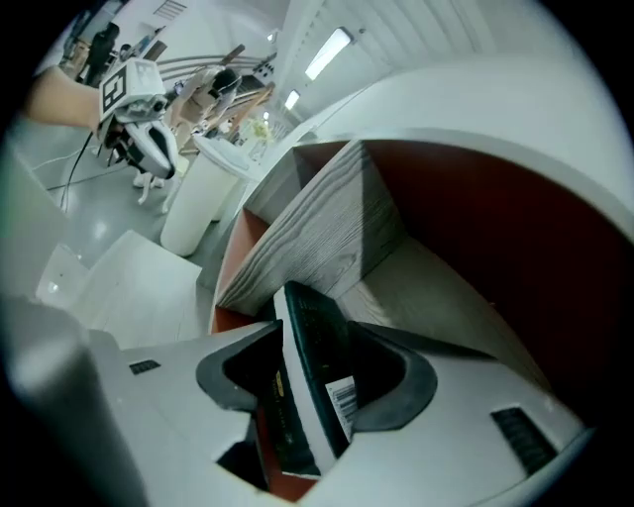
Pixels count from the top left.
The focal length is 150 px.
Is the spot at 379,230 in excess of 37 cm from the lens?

no

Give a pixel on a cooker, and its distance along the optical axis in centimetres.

not in the image

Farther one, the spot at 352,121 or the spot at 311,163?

the spot at 352,121

